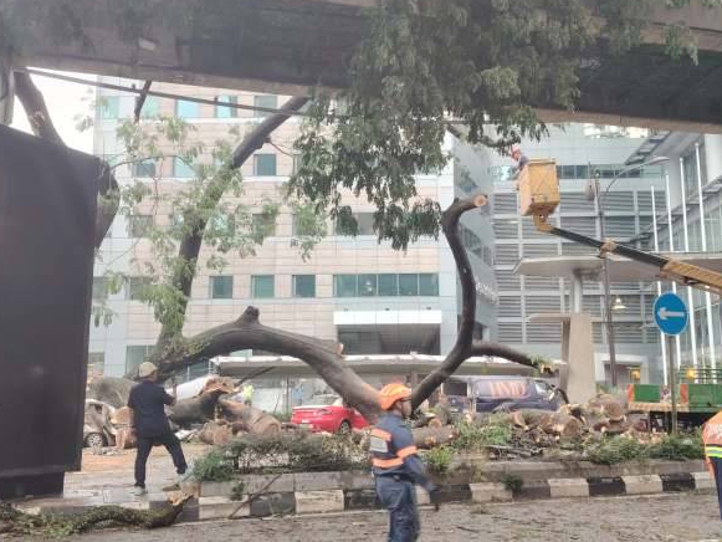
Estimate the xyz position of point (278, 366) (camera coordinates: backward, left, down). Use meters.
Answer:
(-29.87, 2.95, 3.43)

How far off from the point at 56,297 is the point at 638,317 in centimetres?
5717

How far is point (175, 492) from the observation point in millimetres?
9879

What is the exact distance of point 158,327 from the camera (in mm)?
42529

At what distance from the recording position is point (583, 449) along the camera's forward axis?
1300 cm

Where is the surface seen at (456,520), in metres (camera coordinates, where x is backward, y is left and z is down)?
(-9.67, -1.13, 2.93)

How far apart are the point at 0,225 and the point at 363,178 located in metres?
4.51

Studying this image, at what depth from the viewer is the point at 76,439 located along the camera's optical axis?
36.4 feet

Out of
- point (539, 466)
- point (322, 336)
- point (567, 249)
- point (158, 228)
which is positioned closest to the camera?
point (539, 466)

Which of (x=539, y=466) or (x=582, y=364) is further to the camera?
(x=582, y=364)

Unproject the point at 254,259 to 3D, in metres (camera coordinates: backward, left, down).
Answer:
(-43.25, 5.57, -0.62)

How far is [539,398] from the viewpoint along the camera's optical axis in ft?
72.5

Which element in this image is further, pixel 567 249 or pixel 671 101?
pixel 567 249

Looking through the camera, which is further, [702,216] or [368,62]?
[702,216]

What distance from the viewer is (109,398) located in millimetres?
21762

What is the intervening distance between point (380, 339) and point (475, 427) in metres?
29.9

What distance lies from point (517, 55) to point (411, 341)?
1406 inches

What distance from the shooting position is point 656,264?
45.6 ft

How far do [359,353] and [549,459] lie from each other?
30.7m

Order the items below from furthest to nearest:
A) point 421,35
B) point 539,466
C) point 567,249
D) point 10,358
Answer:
point 567,249, point 539,466, point 10,358, point 421,35

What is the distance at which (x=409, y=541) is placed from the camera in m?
6.04

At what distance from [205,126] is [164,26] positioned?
31065 millimetres

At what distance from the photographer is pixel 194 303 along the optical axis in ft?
140
